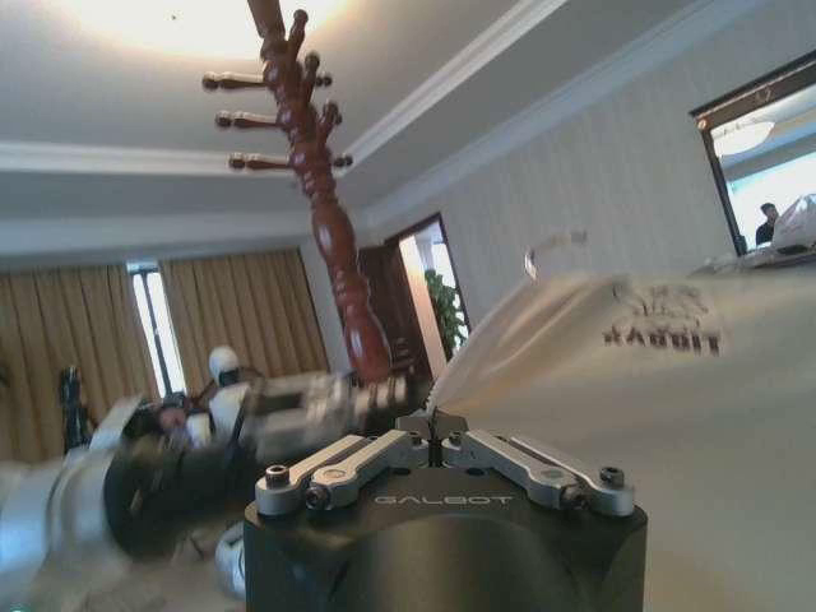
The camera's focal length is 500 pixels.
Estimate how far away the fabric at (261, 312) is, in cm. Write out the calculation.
True span ≈ 148.4 cm
Edges: (174, 328), (312, 304)
Span in pixels = sqrt((312 - 174)^2 + (328 - 304)^2) = 140 px
Distance = focal length * true span / span in pixels = 500 * 148.4 / 140 = 530.0 cm
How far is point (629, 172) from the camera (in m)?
3.54
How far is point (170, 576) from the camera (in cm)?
266.2
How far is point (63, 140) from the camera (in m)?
3.00
